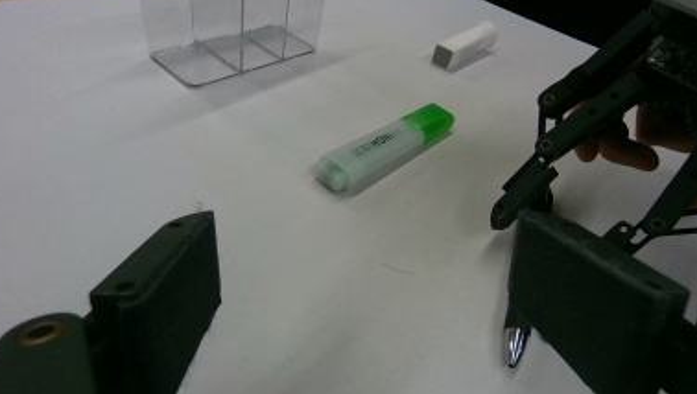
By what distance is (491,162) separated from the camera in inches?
11.07

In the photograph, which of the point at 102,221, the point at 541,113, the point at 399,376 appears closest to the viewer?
the point at 399,376

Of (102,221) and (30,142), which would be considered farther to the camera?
(30,142)

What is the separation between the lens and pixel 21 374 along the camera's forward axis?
50 millimetres

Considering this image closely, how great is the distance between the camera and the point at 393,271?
0.197 metres

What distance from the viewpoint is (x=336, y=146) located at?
0.852 feet

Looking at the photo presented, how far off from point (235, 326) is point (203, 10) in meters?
0.194

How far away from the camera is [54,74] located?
25.7 centimetres

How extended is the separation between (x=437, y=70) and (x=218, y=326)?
30.1cm

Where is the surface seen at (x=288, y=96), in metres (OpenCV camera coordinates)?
(-0.044, -0.073, 0.292)

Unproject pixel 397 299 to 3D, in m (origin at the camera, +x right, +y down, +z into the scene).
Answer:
(0.023, 0.047, 0.185)

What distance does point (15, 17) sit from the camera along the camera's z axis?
0.981 ft

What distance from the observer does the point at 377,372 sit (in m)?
0.158

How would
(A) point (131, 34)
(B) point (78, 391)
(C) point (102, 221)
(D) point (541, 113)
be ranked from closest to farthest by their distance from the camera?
1. (B) point (78, 391)
2. (C) point (102, 221)
3. (D) point (541, 113)
4. (A) point (131, 34)

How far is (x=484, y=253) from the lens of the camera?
0.218 metres

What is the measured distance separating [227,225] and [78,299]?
0.069m

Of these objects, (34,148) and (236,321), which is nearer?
(236,321)

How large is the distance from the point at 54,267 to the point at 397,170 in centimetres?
18.6

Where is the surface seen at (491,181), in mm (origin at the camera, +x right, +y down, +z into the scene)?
(93, -10, 265)

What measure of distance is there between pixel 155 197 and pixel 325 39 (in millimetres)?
241

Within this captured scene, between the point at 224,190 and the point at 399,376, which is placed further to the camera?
the point at 224,190

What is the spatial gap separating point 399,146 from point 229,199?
10.9cm

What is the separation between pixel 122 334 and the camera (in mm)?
61
